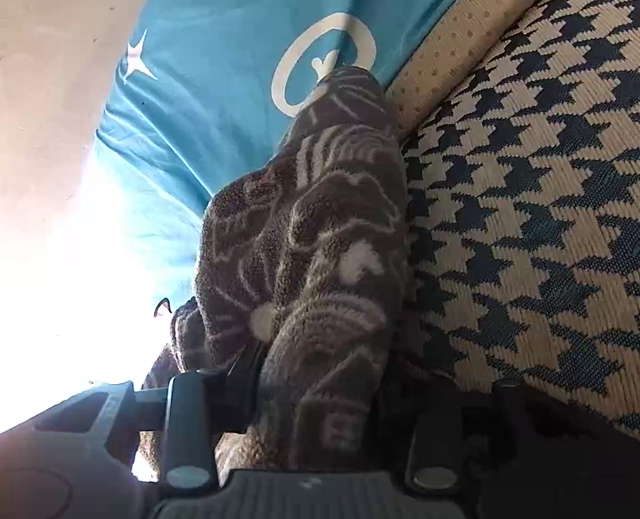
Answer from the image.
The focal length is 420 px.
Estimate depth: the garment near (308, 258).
4.6 in
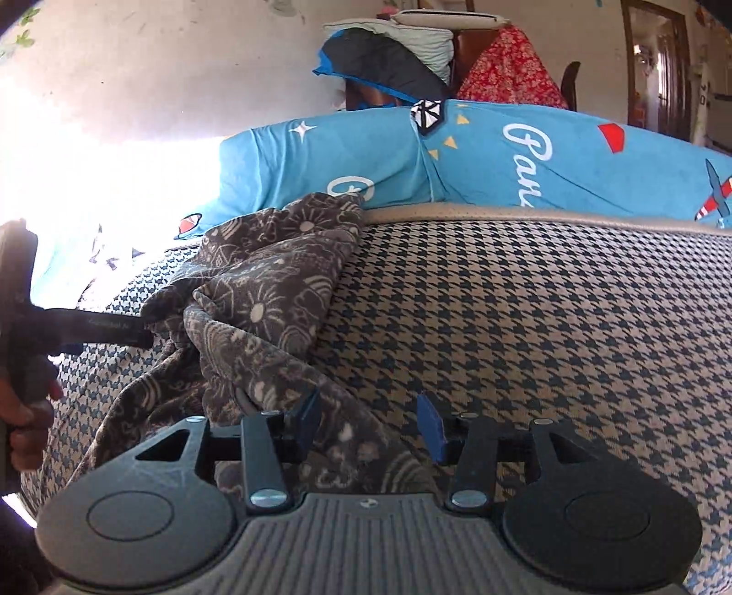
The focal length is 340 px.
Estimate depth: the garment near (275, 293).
10.9 in
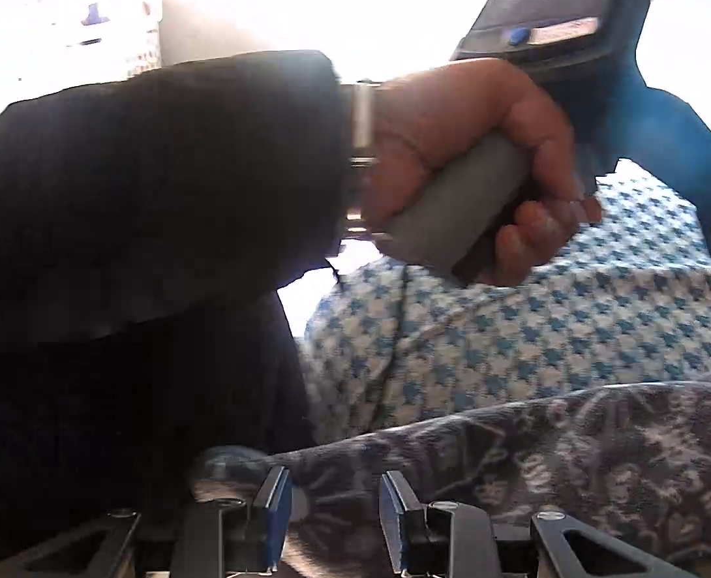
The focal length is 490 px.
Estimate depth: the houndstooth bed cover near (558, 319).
11.7 in
